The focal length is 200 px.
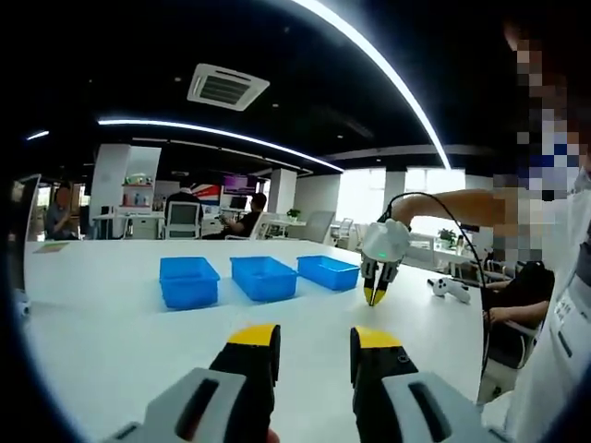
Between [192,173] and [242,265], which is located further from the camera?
[192,173]

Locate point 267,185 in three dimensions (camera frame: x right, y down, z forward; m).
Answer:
(-1.204, -1.515, 5.335)

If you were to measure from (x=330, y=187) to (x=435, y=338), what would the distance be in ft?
16.575

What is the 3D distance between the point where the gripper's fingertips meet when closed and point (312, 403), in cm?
12.4

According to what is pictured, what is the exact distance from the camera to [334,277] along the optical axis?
501mm

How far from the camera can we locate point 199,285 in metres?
0.317

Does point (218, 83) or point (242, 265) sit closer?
point (242, 265)

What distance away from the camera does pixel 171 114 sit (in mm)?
2272

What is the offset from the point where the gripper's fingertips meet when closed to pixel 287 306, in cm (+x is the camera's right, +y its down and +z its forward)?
(-4.3, 9.0, 26.1)

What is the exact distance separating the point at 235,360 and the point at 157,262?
2.054 feet

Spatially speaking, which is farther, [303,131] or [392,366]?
[303,131]

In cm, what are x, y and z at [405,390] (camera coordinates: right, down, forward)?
(3.3, 5.3, 4.6)

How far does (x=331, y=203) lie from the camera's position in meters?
5.029

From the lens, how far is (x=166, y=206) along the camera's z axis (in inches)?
78.83

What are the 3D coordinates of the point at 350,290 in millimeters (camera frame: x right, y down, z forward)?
(112, 142, 520)

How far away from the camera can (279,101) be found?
2.387 meters

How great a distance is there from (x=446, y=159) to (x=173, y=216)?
14.924 feet

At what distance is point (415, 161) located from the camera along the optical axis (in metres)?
3.663

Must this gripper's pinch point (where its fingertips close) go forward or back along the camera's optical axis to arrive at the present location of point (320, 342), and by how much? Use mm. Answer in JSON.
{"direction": "forward", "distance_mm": 147}

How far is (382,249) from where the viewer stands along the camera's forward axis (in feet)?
1.085

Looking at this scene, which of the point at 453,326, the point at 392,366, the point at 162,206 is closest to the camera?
the point at 392,366

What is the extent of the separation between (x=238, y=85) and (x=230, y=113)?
3.661 feet

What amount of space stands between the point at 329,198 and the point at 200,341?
5045 millimetres

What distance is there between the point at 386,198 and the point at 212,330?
14.961 ft

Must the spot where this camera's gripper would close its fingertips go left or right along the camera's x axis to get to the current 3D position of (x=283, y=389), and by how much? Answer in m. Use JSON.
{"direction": "left", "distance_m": 0.027}

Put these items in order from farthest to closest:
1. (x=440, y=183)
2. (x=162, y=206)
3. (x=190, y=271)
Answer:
1. (x=162, y=206)
2. (x=440, y=183)
3. (x=190, y=271)

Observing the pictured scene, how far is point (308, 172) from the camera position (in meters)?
5.302
